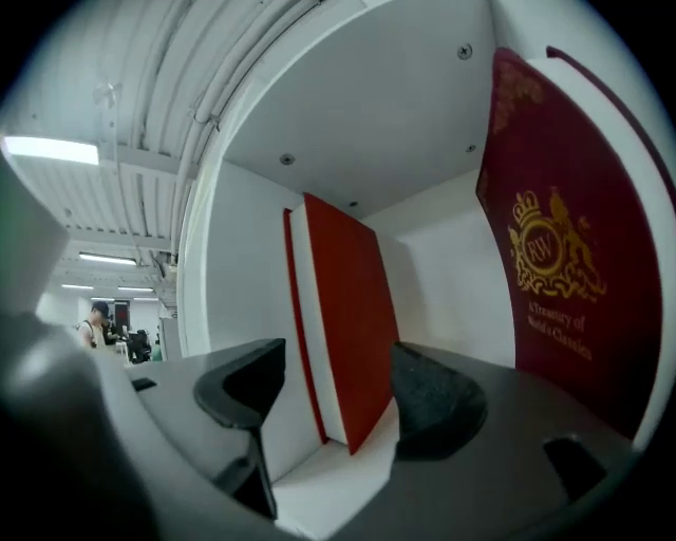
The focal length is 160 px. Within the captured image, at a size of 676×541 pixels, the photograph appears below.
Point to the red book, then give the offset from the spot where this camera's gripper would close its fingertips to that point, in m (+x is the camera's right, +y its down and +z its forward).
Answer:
(349,318), offset (0.019, -0.002, 0.045)

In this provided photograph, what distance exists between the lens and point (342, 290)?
0.16m

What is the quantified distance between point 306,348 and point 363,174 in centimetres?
20.5

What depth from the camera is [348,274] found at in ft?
0.56

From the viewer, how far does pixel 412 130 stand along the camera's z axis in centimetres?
12.5

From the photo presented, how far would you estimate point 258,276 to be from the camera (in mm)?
125

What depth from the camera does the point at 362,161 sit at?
162mm

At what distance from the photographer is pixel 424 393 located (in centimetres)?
5.3

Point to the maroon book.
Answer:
(560, 244)

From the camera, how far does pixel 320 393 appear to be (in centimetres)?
12.1

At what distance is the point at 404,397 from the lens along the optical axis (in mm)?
66

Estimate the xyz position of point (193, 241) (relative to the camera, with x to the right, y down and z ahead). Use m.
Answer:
(-0.275, -0.049, 0.247)

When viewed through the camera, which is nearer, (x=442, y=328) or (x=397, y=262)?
(x=442, y=328)

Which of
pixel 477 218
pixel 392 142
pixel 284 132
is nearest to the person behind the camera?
pixel 284 132

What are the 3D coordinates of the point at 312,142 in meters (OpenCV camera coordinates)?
(-0.023, -0.119, 0.130)

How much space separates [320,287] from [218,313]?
0.265 ft

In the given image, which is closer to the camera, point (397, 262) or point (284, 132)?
point (284, 132)

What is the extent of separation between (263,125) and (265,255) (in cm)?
11.5

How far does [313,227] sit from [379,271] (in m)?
0.13
